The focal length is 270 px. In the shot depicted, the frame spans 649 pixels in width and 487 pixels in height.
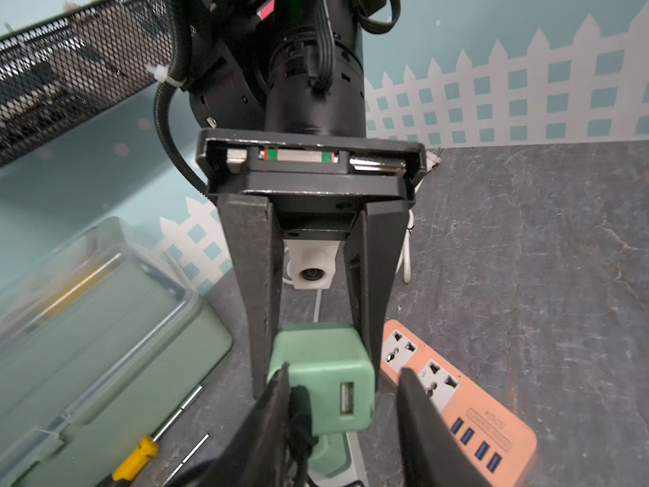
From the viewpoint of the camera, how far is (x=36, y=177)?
444 millimetres

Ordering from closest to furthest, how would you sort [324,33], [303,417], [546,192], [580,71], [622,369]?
[303,417] → [324,33] → [622,369] → [546,192] → [580,71]

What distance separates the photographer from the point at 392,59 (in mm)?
587

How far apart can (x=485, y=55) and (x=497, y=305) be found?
434 mm

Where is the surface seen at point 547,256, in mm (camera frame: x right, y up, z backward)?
(268, -14, -309)

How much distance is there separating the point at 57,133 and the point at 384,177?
0.399 metres

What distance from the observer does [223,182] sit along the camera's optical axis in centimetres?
12.7

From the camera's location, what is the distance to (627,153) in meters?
0.355

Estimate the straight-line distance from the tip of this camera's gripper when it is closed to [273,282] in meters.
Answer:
0.048

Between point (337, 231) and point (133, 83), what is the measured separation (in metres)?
0.371

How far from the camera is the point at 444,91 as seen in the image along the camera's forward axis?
1.835 ft

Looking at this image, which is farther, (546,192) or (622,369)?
(546,192)

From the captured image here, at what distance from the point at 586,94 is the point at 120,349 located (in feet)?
2.504

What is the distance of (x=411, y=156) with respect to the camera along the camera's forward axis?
0.120 m

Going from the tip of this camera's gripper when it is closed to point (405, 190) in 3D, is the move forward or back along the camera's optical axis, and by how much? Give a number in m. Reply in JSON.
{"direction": "forward", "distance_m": 0.031}

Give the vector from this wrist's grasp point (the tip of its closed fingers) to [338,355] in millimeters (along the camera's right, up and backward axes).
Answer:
(-1, 7, -11)

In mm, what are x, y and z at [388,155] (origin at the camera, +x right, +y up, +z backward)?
(30, 38, -121)

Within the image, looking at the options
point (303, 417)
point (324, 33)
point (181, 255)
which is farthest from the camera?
point (181, 255)

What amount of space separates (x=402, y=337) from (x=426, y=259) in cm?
13.8

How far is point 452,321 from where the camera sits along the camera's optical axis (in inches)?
12.22

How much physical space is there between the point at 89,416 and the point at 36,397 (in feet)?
0.169

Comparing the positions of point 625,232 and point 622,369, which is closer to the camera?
point 622,369

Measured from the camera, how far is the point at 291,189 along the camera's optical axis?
0.110 metres

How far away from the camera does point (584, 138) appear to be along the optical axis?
1.475 ft

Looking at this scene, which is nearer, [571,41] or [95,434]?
[95,434]

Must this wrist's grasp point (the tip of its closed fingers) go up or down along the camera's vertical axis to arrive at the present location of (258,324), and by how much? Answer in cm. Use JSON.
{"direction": "up", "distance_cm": 1.8}

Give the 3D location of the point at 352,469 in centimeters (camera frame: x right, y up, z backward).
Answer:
(2.4, -17.6, -23.0)
